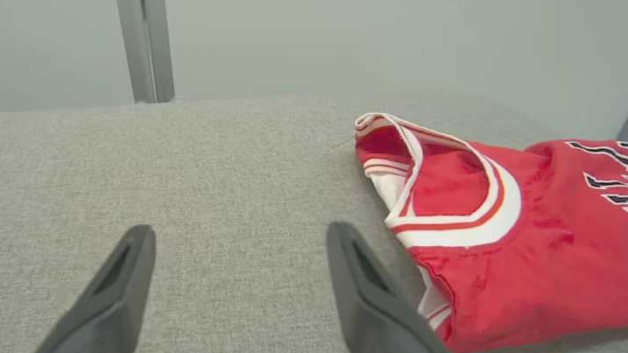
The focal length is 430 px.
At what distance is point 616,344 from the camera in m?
0.234

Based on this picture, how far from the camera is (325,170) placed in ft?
1.090

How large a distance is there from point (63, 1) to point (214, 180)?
53.5cm

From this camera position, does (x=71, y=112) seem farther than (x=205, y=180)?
Yes

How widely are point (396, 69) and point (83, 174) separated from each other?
672mm

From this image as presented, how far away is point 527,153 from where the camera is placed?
0.319m

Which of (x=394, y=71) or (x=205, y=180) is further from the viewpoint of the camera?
(x=394, y=71)

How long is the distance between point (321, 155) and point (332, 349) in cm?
17.6

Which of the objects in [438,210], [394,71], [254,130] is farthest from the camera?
[394,71]

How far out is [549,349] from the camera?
8.85 inches

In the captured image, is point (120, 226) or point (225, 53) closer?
point (120, 226)

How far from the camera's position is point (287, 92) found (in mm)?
821

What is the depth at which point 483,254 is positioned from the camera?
8.39 inches

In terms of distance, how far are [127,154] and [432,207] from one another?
0.745ft

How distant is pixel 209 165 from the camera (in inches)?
12.70

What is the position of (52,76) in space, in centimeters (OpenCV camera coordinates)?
(-44.5, -17.6, 67.9)

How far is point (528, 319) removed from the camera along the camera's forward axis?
0.195m

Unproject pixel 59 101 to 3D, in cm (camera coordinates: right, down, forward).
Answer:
(-44.7, -13.7, 70.2)

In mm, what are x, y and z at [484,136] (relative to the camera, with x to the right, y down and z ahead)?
(147, -35, 420)

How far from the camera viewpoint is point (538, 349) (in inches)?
8.83

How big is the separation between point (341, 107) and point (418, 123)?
7.5 cm

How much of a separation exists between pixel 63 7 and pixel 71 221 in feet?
1.777

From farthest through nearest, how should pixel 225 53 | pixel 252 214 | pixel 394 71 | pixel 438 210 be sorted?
pixel 394 71, pixel 225 53, pixel 252 214, pixel 438 210
